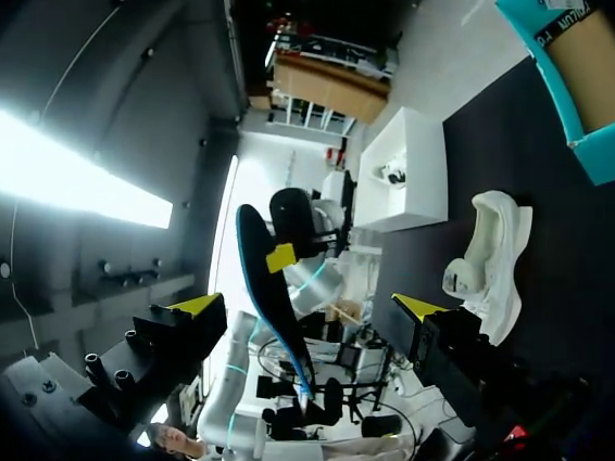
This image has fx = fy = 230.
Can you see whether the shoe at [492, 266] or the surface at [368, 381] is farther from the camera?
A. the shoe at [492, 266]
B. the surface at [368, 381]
B.
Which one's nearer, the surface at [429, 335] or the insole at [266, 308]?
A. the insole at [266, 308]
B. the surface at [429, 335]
B.
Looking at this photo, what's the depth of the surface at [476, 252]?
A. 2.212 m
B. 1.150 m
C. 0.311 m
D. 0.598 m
C.
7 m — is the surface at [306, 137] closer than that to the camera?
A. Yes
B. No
A.
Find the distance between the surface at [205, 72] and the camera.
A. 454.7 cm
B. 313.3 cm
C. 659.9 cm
B.
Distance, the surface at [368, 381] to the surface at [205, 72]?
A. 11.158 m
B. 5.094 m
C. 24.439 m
B.
